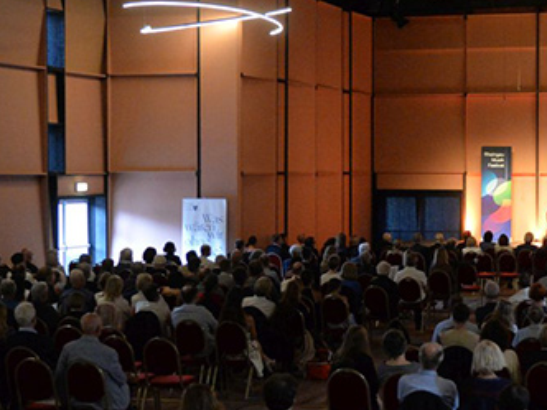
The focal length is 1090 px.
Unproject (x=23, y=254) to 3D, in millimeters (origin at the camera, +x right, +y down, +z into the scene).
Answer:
(-3519, 700, 15881)

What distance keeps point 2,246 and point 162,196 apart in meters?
4.21

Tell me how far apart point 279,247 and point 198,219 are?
328cm

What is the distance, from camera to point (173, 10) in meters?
22.5

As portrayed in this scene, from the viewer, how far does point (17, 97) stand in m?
19.9

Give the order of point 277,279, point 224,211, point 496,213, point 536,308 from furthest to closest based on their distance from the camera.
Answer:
point 496,213
point 224,211
point 277,279
point 536,308

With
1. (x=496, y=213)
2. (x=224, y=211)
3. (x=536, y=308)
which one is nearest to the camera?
(x=536, y=308)

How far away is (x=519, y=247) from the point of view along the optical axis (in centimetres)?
1989

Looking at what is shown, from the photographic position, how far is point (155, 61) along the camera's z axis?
22.6 m

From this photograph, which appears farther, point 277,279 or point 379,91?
point 379,91

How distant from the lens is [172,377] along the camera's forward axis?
10.5 metres

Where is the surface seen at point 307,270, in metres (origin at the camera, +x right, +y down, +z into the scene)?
(0.52, 1.00, 16.60)

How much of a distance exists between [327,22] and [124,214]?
769 cm

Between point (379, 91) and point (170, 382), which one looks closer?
point (170, 382)

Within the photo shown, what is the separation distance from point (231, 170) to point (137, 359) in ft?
35.2

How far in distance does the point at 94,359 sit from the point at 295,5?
56.3ft

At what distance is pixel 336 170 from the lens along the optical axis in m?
27.8

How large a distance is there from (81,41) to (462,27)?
11435 mm

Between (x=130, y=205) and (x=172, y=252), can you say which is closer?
(x=172, y=252)

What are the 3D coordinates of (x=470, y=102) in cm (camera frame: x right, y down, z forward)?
(528, -274, 2901)

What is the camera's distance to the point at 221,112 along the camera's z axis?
22303mm

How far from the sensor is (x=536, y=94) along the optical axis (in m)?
28.2

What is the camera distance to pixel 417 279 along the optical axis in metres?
16.1
